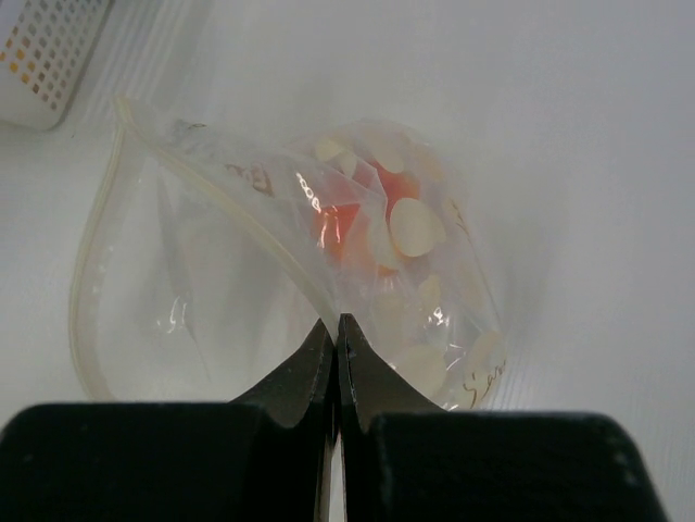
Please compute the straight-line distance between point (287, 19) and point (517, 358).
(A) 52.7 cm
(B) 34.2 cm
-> B
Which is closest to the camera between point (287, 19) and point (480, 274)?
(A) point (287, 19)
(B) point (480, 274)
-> B
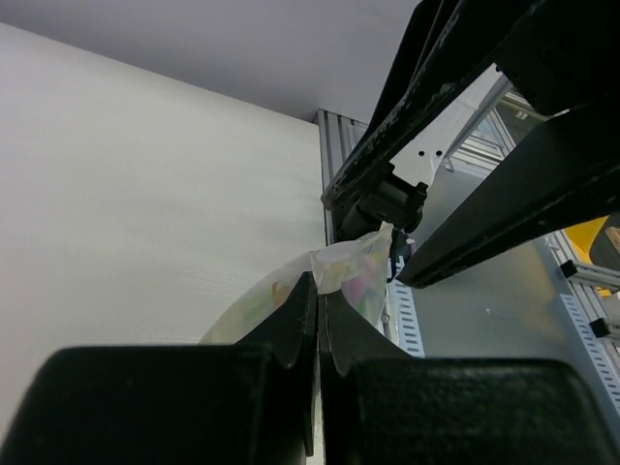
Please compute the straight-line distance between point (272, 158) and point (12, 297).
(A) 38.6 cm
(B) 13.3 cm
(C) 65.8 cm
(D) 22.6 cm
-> A
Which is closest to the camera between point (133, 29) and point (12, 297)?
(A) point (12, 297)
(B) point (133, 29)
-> A
